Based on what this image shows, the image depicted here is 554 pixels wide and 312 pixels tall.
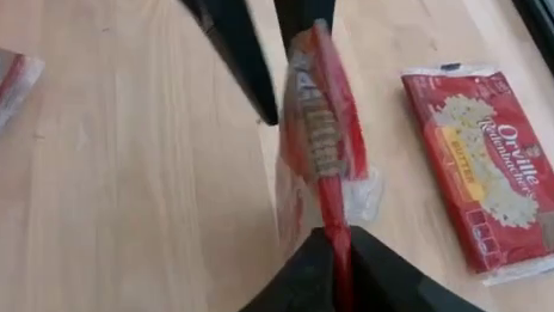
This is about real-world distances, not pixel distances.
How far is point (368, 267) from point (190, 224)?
17.1 cm

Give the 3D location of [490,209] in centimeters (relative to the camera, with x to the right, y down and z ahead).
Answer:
(15.0, 3.8, 26.2)

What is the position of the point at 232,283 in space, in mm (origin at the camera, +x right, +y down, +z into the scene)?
(-25, 73, 220)

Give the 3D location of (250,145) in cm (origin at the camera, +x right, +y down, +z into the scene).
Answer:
(-1.8, -0.7, 26.4)

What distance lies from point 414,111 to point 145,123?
0.661 ft

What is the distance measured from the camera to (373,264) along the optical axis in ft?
0.25

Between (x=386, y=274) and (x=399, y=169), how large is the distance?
218 mm

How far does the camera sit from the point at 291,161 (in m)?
0.12

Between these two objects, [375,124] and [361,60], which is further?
[361,60]

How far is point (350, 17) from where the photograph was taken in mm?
342

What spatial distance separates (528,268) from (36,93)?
1.131 feet

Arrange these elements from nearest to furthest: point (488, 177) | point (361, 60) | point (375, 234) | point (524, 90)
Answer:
1. point (375, 234)
2. point (488, 177)
3. point (361, 60)
4. point (524, 90)

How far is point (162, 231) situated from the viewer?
0.742ft

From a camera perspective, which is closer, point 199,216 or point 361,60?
point 199,216

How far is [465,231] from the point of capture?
255 millimetres

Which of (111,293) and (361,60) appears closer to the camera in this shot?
(111,293)

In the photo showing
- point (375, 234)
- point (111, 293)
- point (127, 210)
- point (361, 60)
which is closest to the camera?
point (111, 293)

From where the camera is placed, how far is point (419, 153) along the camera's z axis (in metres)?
0.29

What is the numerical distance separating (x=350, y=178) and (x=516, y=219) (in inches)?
8.74

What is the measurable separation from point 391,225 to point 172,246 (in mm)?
142

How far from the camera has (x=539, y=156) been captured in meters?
0.29

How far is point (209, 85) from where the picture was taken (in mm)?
279

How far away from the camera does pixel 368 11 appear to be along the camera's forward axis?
35.0 cm
